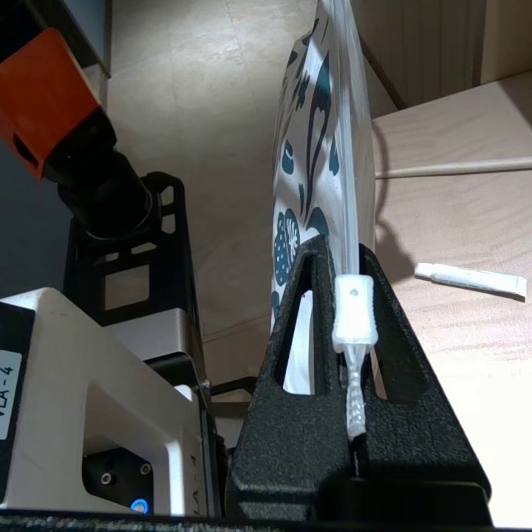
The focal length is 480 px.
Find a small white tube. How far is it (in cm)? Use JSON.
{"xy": [453, 275], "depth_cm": 34.1}
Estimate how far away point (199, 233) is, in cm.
148.2
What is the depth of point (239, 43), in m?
2.04
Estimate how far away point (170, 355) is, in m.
0.49
